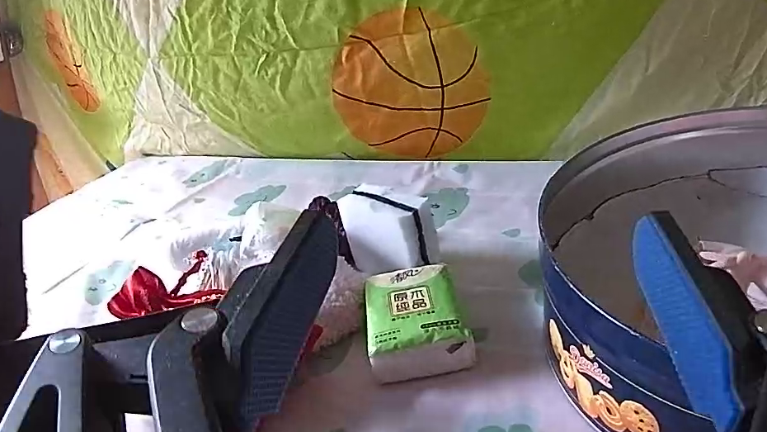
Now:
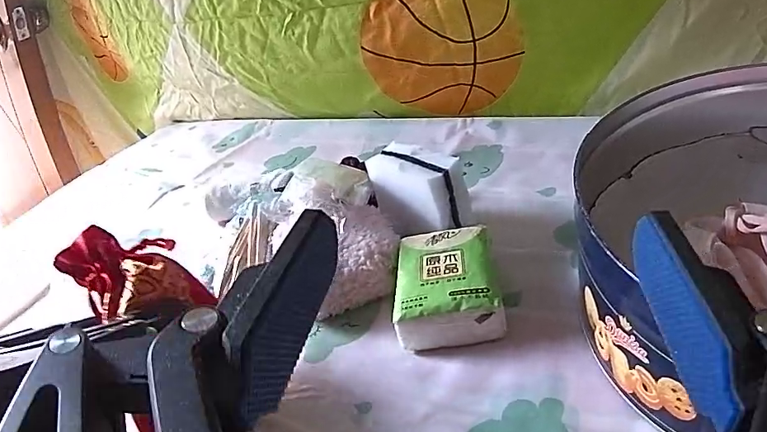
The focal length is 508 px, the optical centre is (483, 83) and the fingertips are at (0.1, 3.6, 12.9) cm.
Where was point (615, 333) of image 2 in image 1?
[579, 361]
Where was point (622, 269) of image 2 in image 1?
[584, 300]
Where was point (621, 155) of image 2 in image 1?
[583, 198]
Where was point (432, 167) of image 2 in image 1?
[402, 206]
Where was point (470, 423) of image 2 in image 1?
out of view
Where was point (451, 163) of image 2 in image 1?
[420, 202]
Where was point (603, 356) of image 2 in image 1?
[568, 384]
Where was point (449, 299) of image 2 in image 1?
[421, 332]
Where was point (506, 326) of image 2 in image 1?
[475, 357]
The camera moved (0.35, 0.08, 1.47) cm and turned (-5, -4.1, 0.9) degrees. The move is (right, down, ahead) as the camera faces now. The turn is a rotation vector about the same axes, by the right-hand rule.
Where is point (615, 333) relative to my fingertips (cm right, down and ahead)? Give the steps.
Same point in image 1: (579, 361)
Lens distortion: too large to triangulate
Depth by eye ≈ 17.2 cm
Right of the camera ≈ 5.0 cm
Down from the camera ≈ 9.5 cm
Offset = (right, down, depth) - fingertips = (5.0, 9.5, 17.2) - (0.1, 3.6, 12.9) = (4.9, 5.9, 4.3) cm
Would closing now pinch that exact spot? no
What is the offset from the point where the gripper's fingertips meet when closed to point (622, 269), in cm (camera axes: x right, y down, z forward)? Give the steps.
Same point in image 1: (584, 300)
Lens distortion: too large to triangulate
Depth by eye ≈ 15.9 cm
Right of the camera ≈ 4.7 cm
Down from the camera ≈ 6.3 cm
Offset = (right, down, depth) - fingertips = (4.7, 6.3, 15.9) - (0.1, 3.6, 12.9) = (4.6, 2.7, 3.0) cm
Would closing now pinch that exact spot? no
